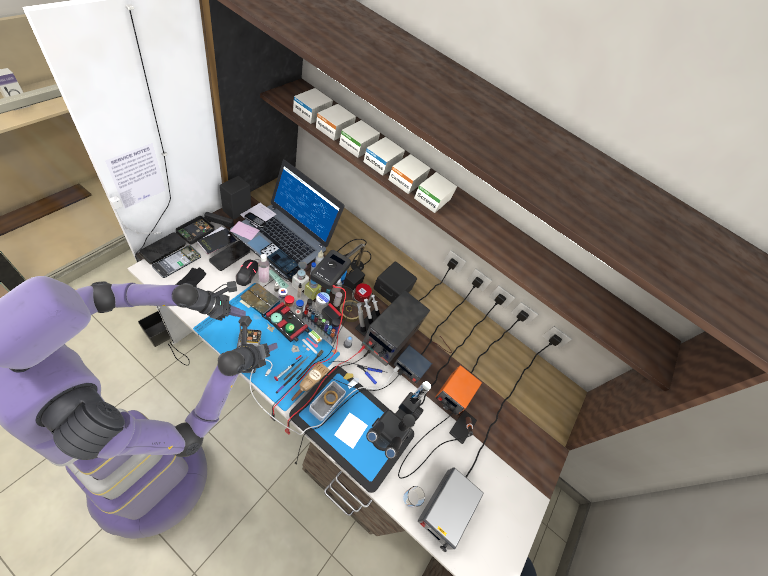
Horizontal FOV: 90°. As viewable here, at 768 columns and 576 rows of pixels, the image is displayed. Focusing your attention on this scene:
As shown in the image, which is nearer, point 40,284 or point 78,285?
point 40,284

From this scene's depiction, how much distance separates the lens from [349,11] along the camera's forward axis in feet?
3.91

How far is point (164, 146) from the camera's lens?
1276 mm

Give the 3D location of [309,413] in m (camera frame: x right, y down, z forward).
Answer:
(-0.247, 0.416, 1.282)

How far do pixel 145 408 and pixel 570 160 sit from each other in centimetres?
207.9

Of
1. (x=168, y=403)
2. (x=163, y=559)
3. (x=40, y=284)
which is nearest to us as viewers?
(x=40, y=284)

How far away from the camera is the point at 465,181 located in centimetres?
139.7

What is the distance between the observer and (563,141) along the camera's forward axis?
105.6cm

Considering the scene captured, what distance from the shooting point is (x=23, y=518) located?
61.33 inches

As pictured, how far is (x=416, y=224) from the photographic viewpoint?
1668 millimetres

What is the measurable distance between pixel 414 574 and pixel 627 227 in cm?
174.4

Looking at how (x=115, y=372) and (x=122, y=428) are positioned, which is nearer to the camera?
(x=122, y=428)

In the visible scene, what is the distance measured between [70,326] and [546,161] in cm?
108.5

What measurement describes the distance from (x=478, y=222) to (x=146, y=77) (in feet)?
3.57

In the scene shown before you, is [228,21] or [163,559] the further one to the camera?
[163,559]

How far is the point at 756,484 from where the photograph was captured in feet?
4.42

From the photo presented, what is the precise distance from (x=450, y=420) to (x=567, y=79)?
112.6cm

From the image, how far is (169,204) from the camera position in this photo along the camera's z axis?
57.00 inches

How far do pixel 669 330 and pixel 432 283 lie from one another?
2.863 feet

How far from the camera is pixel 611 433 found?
1.26 meters

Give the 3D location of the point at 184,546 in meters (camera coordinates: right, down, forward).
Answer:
(-0.840, 1.089, 1.629)

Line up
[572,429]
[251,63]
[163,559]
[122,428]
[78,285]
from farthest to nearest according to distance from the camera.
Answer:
[78,285] > [163,559] > [572,429] > [251,63] > [122,428]

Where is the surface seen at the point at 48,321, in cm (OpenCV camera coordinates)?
(-57.2, 5.7, 66.0)
